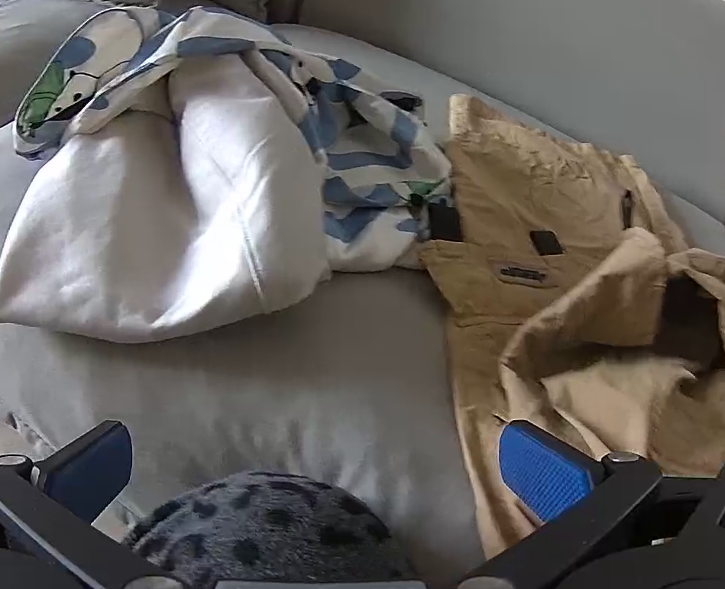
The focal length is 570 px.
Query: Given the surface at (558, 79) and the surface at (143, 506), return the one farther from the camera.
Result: the surface at (558, 79)
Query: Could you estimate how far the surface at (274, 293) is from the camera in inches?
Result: 10.8 inches
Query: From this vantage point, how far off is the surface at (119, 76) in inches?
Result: 12.5 inches
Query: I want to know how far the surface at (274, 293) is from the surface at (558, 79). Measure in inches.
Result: 22.1 inches
